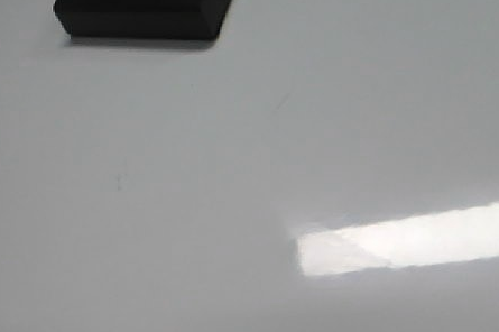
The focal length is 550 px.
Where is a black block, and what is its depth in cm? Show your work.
Position in the image: (145, 3)
Edge pixels: (53, 11), (228, 11)
Size in the image = 228 − 53 = 175 px
Real size ≈ 13.4 cm
Depth = focal length × real size ÷ size in the image = 550 × 13.4 ÷ 175 = 42.1 cm
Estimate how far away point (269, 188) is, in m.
0.31
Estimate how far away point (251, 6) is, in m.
0.39
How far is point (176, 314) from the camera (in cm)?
29.7
